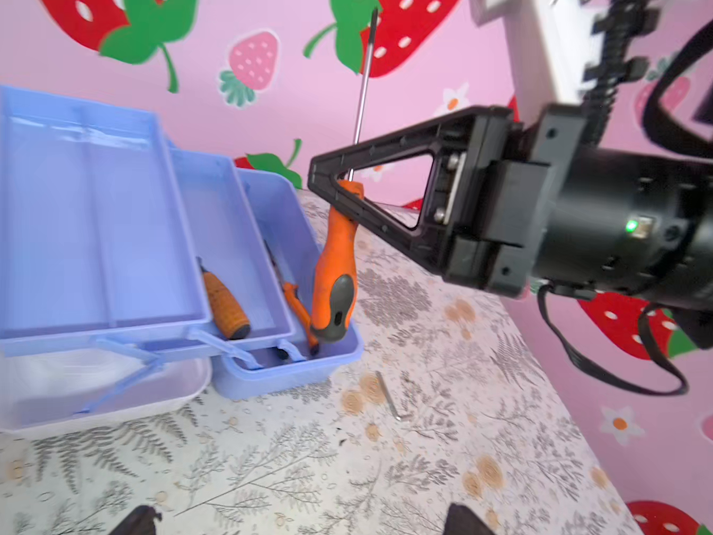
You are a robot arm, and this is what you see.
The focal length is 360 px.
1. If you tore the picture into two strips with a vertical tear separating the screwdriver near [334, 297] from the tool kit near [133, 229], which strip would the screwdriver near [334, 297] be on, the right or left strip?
right
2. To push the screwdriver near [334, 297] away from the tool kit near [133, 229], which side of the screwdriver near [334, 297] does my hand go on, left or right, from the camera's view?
left
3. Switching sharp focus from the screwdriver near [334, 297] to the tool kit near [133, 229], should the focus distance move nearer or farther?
farther
